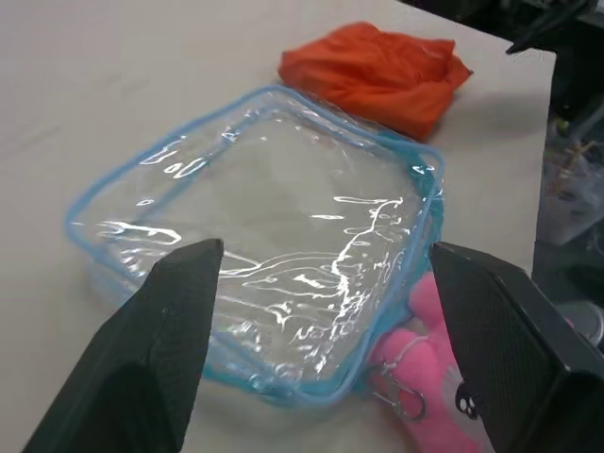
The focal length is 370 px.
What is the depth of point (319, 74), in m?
0.367
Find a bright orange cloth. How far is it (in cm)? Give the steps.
Position in the image: (397, 80)
Edges: (310, 42), (451, 96)
Apparent size = √((451 − 310)² + (96 − 42)²) = 151 px
Actual size ≈ 15.8 cm
Distance = focal length × actual size / apparent size = 370 × 15.8 / 151 = 38.7 cm
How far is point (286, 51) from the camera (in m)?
0.385
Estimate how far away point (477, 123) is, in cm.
39.0
